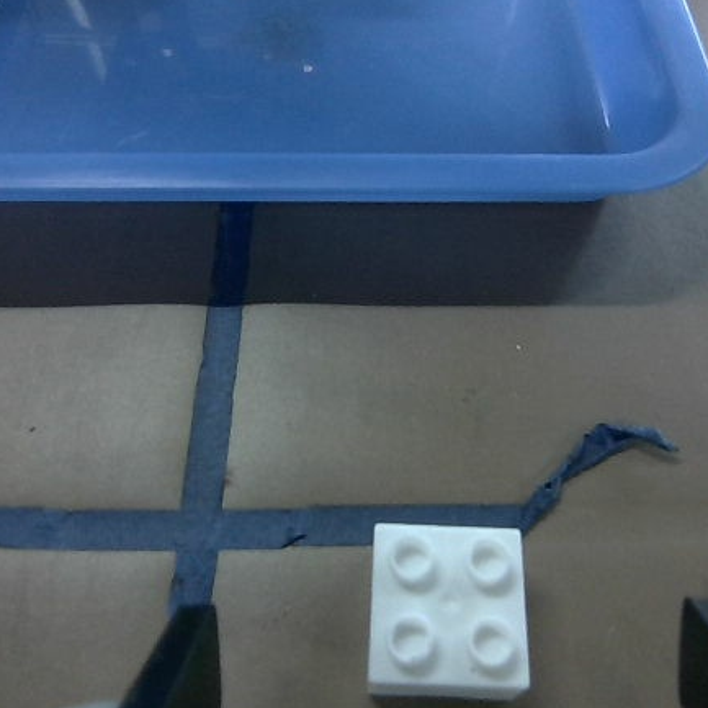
Operator: The white block seen at (x=448, y=623): how wide (cm)? Just the number.
Robot: 3.2
Operator: Work out how far the tray seen at (x=388, y=77) is from the camera's viewpoint. Answer in cm. Just the number.
Robot: 26.6
